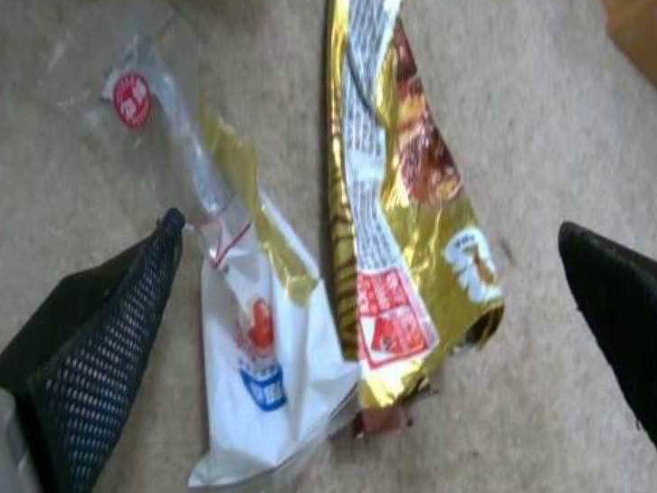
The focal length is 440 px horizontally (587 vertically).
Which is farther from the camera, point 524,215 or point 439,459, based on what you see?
point 524,215

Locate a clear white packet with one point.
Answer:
(262, 354)

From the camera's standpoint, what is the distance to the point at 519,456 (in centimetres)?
21.6

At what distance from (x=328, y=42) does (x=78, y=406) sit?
16.9 cm

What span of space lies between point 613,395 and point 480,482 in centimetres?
13.5

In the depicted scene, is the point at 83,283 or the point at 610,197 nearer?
the point at 83,283

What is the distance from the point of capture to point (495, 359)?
0.744 feet

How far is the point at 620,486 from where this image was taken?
0.25 m

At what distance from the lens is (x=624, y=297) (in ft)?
0.30

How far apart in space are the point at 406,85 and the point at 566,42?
272 mm

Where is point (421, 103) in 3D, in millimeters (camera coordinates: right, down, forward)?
(49, -56, 231)

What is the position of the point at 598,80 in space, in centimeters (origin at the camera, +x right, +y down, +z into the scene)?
(26.7, -12.3, 42.6)

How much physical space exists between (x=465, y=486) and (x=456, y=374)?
37 mm

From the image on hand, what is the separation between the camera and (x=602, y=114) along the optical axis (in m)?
0.40

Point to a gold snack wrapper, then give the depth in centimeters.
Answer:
(398, 190), 21.3 centimeters

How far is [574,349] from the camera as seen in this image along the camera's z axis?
26.7 cm

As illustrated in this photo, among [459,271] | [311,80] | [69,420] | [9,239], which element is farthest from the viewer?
[311,80]

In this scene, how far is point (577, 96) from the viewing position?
1.268 feet

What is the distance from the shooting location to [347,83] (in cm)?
21.1
